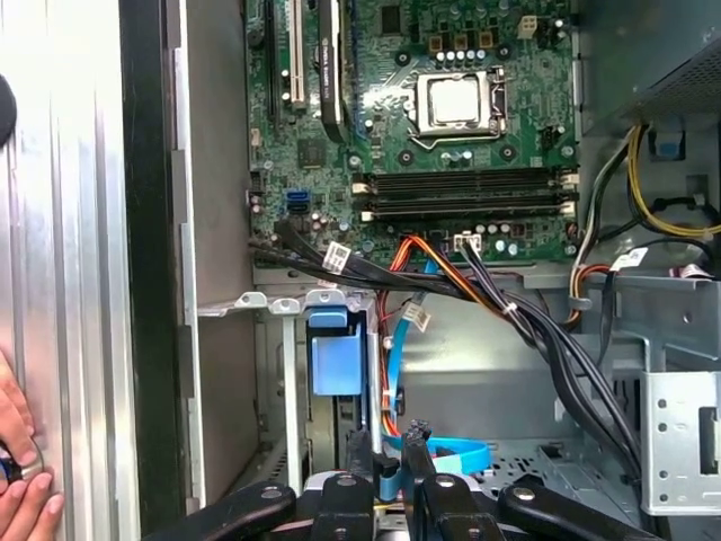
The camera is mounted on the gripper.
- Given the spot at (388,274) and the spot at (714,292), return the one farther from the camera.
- the spot at (388,274)
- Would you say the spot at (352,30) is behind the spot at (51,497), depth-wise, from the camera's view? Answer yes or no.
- no
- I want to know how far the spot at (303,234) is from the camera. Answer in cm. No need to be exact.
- ~34 cm
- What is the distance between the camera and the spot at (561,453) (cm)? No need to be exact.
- ~34 cm
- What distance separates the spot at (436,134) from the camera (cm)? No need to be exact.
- ~33 cm
